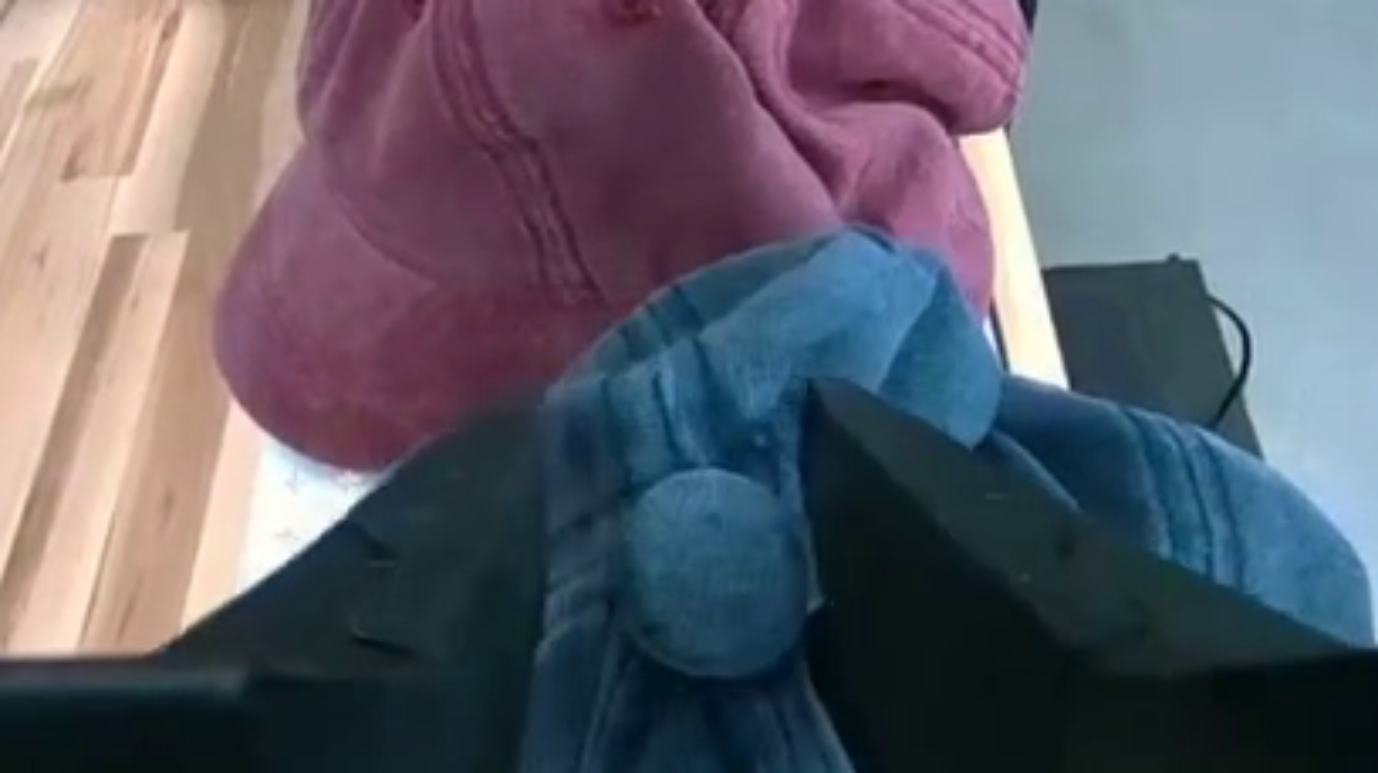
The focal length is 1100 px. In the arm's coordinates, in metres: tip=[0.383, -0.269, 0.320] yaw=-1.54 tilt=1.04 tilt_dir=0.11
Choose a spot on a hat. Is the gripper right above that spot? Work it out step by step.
Hat: at (575, 133)
Spot straight below the gripper: below the picture
Gap right in the picture ≈ -0.020 m
Gap up in the picture ≈ 0.096 m
Picture right, in the arm's axes = (cos(yaw), sin(yaw)) = (cos(-1.54), sin(-1.54)) = (0.031, -1.000)
Picture up, in the arm's axes = (-sin(yaw), cos(yaw)) = (1.000, 0.031)
Move = gap right · picture right + gap up · picture up = -0.020 · (0.031, -1.000) + 0.096 · (1.000, 0.031) = (0.095, 0.023) m
Goal = tip + move = (0.383, -0.269) + (0.095, 0.023) = (0.478, -0.246) m
Distance to move = √(0.095² + 0.023²) = 0.098 m
Lined up (within 0.02 m)? 0.098 ≥ 0.02, so no
